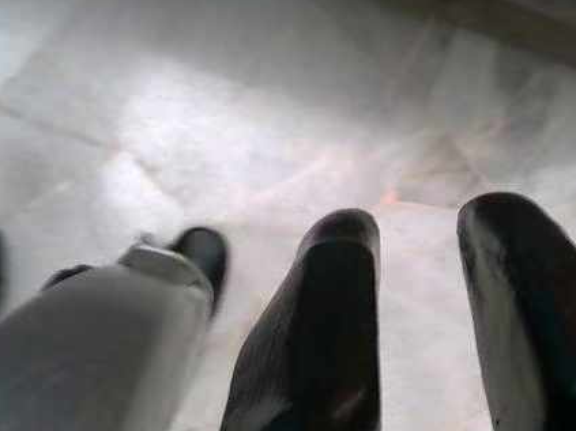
(1) Compute the depth of pixel (142, 147) in camera coordinates. [cm] Leave out the unit.
Solution: 65.3
(2) Pixel (226, 114) — depth? [cm] Leave out the unit.
Solution: 65.3
(3) What is the depth value of pixel (3, 26)? [cm] Leave out the unit.
Solution: 64.5
(4) Estimate the distance between the camera and pixel (296, 131). [cm] Leave out the unit.
Solution: 64.8
(5) What's the camera's distance to pixel (25, 233)? [cm] Leave out the unit.
Solution: 65.2
(6) Tell me the distance from the viewpoint to pixel (52, 229). [cm] Leave out the unit.
Solution: 65.2
